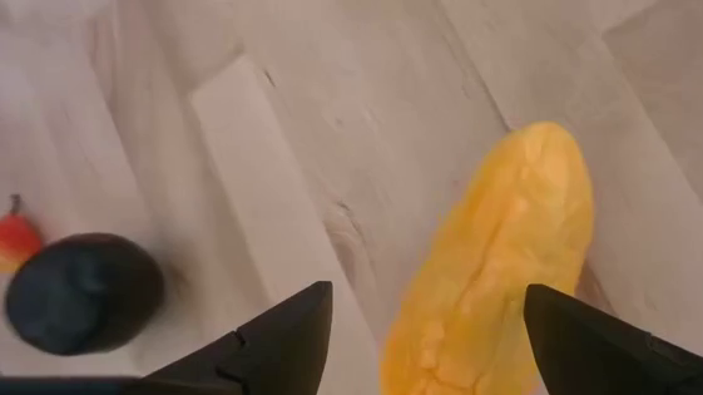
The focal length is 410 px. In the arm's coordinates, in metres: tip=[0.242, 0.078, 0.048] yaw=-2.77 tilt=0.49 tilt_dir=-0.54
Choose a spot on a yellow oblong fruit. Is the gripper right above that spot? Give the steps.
Yellow oblong fruit: pixel (495, 282)
Spot straight below the gripper: (447, 291)
Offset right in the picture ≈ 0.014 m
Offset up in the picture ≈ 0.003 m
Picture right, in the arm's axes = (cos(yaw), sin(yaw)) = (cos(-2.77), sin(-2.77)) = (-0.932, -0.363)
Picture up, in the arm's axes = (-sin(yaw), cos(yaw)) = (0.363, -0.932)
Move = offset right × picture right + offset up × picture up = 0.014 × (-0.932, -0.363) + 0.003 × (0.363, -0.932) = (-0.012, -0.008) m
Goal = tip + move = (0.242, 0.078) + (-0.012, -0.008) = (0.230, 0.070) m
Length of the move = √((-0.012)² + (-0.008)²) = 0.014 m
Lined up (within 0.02 m)? 0.014 < 0.02, so yes
